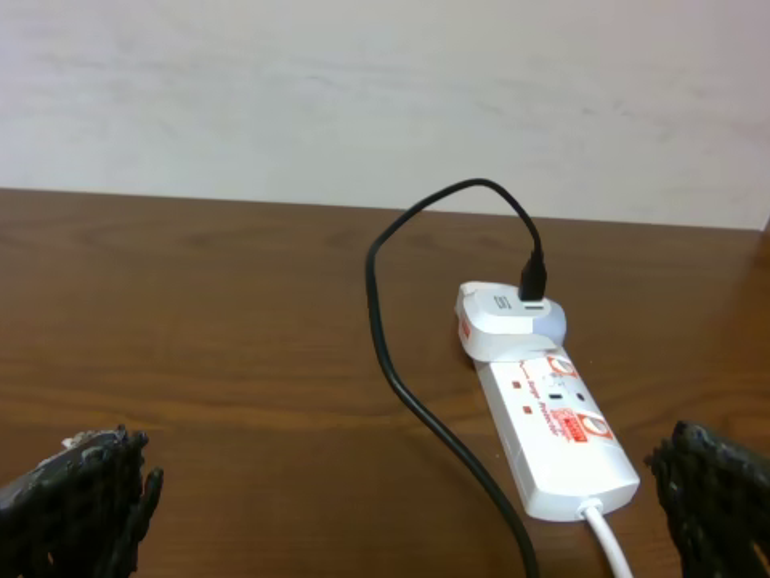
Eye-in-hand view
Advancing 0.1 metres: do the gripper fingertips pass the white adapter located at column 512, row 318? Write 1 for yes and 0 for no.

0

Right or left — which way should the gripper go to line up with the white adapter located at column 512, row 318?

right

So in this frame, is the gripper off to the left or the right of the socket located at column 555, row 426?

left

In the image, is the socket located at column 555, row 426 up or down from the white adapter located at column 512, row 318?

down

